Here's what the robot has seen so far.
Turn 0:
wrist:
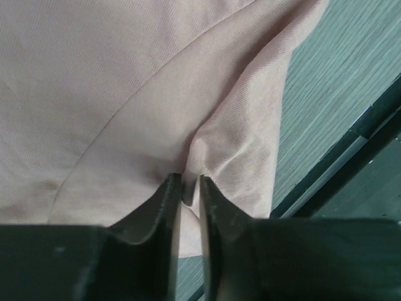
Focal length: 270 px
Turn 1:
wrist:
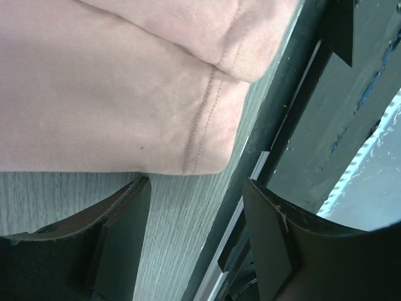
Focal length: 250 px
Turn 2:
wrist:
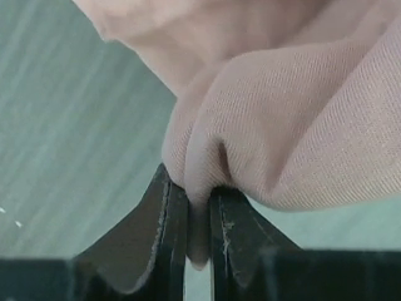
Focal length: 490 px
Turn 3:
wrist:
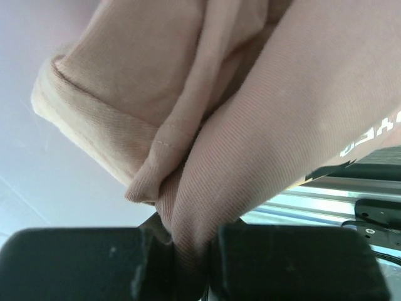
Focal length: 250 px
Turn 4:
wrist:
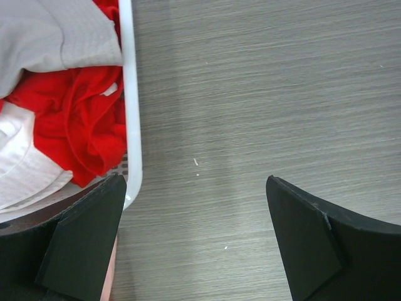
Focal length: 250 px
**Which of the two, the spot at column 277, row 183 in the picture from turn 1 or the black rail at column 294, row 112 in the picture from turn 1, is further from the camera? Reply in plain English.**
the spot at column 277, row 183 in the picture from turn 1

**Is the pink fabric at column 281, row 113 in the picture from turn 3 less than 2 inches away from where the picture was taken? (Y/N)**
N

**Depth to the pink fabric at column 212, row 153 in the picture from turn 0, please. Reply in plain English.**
5.6 inches or so.

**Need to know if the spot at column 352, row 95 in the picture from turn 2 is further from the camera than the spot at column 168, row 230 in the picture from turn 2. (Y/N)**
Y

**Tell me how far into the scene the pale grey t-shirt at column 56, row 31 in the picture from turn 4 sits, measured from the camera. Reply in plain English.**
About 9.7 inches.

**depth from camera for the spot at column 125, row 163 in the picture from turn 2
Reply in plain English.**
Around 11.5 inches.

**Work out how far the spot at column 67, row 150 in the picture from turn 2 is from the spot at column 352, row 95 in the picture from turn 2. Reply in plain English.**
Roughly 8.3 inches.

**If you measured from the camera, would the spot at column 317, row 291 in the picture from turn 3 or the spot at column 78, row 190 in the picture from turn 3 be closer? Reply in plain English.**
The spot at column 317, row 291 in the picture from turn 3, it seems.

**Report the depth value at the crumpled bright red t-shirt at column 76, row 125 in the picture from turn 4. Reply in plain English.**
Approximately 10.5 inches.

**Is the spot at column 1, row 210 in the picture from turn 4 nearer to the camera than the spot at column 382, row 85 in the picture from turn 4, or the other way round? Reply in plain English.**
That would be the spot at column 1, row 210 in the picture from turn 4.

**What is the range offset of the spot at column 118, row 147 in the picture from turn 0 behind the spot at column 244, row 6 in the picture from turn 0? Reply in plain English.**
It's 1.2 inches farther away.

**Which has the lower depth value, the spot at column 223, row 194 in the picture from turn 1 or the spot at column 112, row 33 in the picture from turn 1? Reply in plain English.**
It looks like the spot at column 112, row 33 in the picture from turn 1 is nearer.

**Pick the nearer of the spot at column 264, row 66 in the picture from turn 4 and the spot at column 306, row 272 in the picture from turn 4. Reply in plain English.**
The spot at column 306, row 272 in the picture from turn 4 is nearer the lens.

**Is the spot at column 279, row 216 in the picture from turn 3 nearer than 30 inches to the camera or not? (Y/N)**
Y

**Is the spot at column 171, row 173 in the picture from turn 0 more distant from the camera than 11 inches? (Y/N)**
N

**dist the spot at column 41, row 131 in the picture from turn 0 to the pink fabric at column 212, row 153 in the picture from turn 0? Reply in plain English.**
roughly 3.2 inches

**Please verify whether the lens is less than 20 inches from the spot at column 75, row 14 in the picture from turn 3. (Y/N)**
Y

